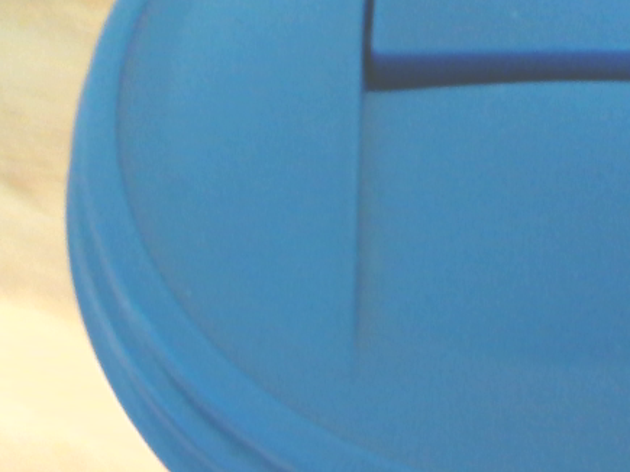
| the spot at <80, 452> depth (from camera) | 38.1 cm |
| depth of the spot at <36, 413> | 38.7 cm |
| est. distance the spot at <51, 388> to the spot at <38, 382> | 0.7 cm |
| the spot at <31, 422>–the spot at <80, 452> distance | 2.6 cm |
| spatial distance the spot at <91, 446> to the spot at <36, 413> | 2.9 cm |
